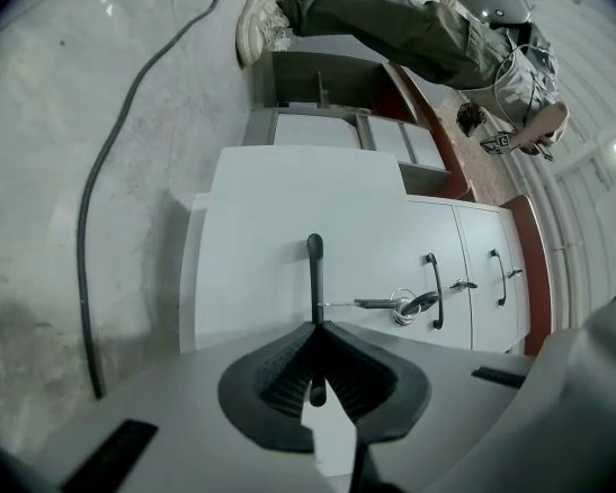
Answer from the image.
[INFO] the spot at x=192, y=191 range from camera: 232 millimeters.
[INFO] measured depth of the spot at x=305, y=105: 964 millimeters.
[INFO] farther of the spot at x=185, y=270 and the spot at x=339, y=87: The spot at x=339, y=87.
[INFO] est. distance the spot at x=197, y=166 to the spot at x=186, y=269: 166 millimeters.
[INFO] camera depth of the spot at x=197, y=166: 239 millimeters.
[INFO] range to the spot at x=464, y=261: 234 millimeters.
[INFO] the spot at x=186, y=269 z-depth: 211 millimeters.
